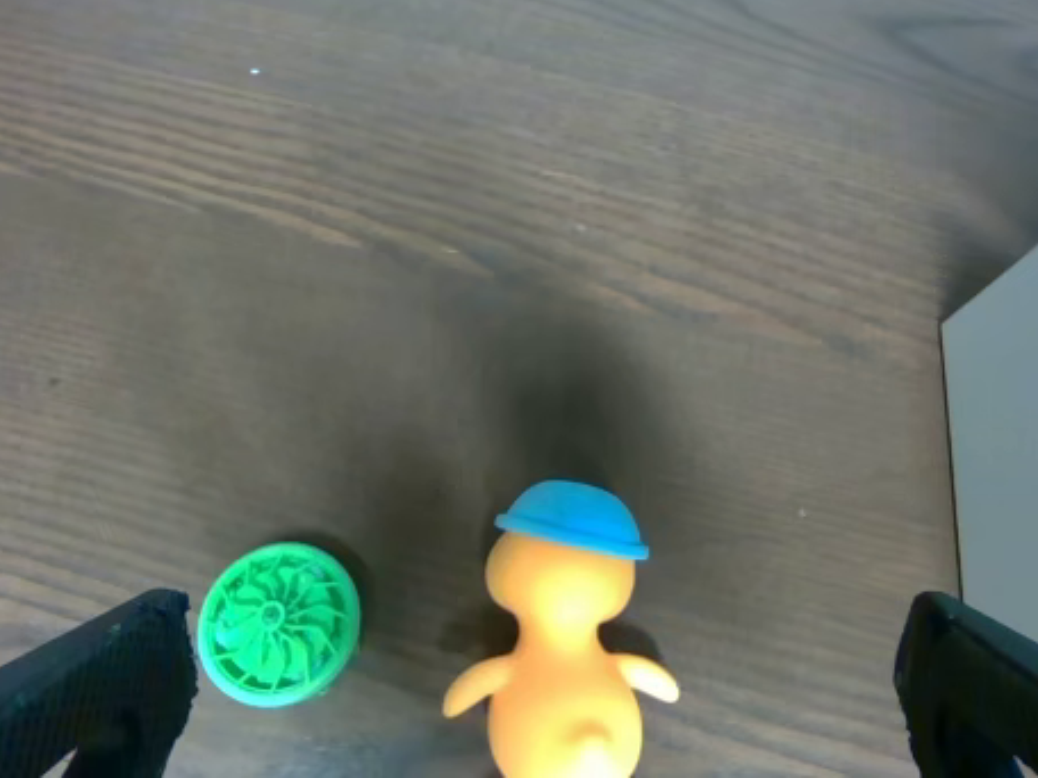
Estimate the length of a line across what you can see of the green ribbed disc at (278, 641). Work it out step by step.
True span ≈ 5.2 cm
Opposite edges: (278, 542), (278, 706)
Apparent span = 706 − 542 = 164 px
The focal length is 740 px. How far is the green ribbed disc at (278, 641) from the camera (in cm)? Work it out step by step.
Distance = focal length × true span ÷ apparent span = 740 × 5.2 ÷ 164 = 23.5 cm
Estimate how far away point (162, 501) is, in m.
0.28
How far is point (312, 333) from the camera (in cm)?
31.9
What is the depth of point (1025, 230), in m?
0.40
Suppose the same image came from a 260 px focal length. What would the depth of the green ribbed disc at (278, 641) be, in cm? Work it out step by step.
Distance = focal length × true span ÷ apparent span = 260 × 5.2 ÷ 164 = 8.2 cm
